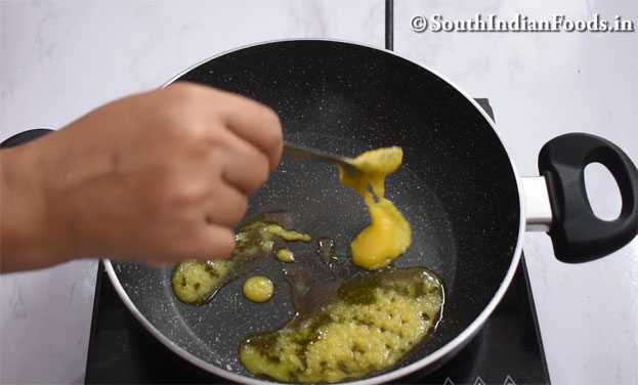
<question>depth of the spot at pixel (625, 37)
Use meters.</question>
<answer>0.673</answer>
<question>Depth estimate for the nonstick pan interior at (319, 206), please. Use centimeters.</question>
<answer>58.5</answer>
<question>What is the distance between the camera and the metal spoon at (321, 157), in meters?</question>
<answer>0.473</answer>
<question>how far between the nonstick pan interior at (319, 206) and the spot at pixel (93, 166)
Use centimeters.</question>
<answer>21.3</answer>
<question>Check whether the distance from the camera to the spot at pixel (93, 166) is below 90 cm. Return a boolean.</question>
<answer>true</answer>
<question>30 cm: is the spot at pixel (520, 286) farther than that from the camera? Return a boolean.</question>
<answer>true</answer>
